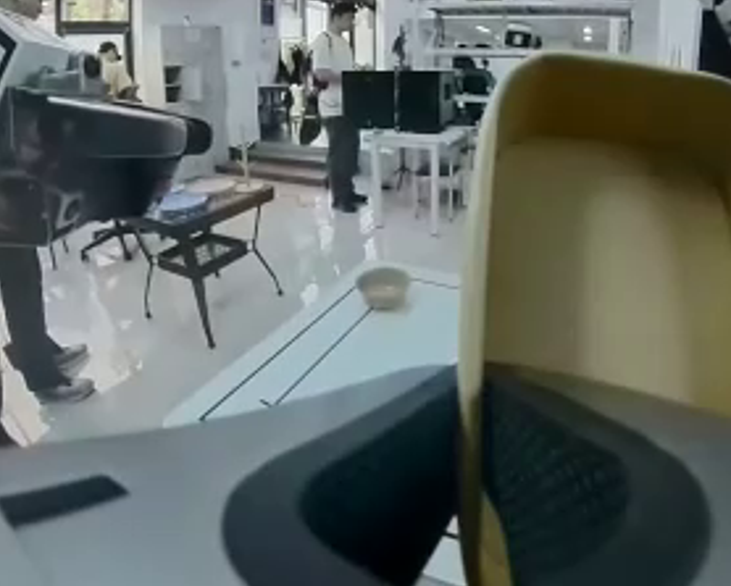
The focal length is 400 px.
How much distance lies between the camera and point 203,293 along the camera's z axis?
2.037 m

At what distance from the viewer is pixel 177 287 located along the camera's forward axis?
105.11 inches

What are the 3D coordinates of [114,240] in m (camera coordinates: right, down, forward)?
(-2.204, -0.337, 3.386)

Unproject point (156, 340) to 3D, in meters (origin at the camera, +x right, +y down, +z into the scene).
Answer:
(-1.120, 0.291, 2.194)

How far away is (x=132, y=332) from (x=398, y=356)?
6.733 ft

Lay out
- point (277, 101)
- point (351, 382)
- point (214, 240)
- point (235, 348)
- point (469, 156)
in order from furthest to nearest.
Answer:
point (277, 101)
point (469, 156)
point (214, 240)
point (235, 348)
point (351, 382)

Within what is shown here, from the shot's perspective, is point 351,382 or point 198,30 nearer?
point 351,382

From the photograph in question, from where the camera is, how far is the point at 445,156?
308.2cm

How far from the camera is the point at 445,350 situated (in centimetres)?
70.9

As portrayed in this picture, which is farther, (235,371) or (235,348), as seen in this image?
(235,348)

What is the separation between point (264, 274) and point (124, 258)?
1.237 meters

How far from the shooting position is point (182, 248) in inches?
73.56

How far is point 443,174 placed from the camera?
3.251m

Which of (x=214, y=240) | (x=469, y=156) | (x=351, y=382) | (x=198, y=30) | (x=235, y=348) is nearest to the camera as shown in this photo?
(x=351, y=382)

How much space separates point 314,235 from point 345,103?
3.579 ft

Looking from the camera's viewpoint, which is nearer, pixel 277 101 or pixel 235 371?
pixel 235 371

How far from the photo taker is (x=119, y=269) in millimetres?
2903

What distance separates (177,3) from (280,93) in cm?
208.8

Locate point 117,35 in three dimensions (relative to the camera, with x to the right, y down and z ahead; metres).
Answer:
(-3.291, -2.842, 4.056)

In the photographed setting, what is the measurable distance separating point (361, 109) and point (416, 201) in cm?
106.0

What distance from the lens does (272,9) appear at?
5257 mm

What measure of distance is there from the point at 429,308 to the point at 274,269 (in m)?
2.128

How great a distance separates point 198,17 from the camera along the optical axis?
4.510 meters
